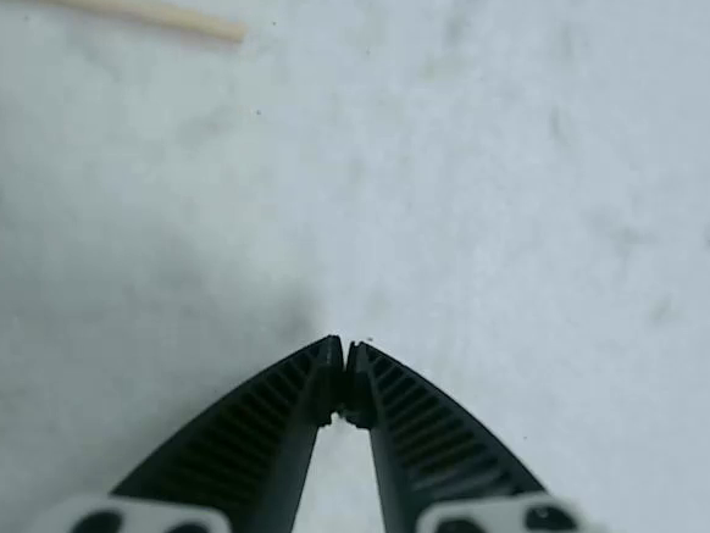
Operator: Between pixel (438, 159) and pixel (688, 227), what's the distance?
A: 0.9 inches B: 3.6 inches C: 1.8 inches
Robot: B
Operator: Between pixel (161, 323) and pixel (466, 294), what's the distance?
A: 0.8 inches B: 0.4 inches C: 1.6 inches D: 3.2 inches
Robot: D
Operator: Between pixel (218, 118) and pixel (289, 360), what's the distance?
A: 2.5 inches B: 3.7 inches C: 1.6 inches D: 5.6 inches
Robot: A
